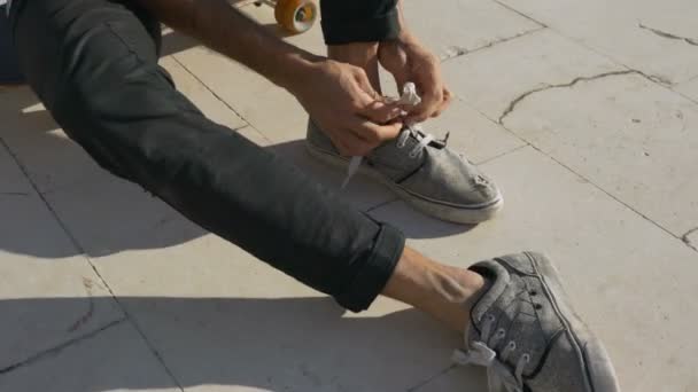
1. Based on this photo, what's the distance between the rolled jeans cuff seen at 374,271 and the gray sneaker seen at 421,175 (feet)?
Approx. 1 ft.
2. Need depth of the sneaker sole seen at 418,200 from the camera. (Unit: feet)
Approx. 6 ft.
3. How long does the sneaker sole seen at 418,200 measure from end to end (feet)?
Approx. 1 ft.
